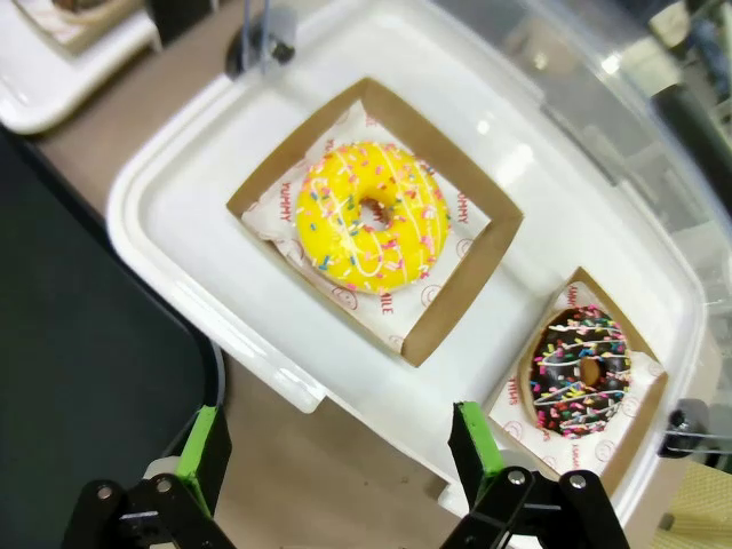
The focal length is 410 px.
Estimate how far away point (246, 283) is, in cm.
23.9
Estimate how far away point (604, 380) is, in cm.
24.9
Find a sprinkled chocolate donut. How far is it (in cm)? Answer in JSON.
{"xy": [578, 388], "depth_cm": 24.2}
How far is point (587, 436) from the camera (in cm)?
27.7
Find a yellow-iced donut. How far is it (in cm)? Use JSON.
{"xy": [370, 260], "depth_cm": 22.6}
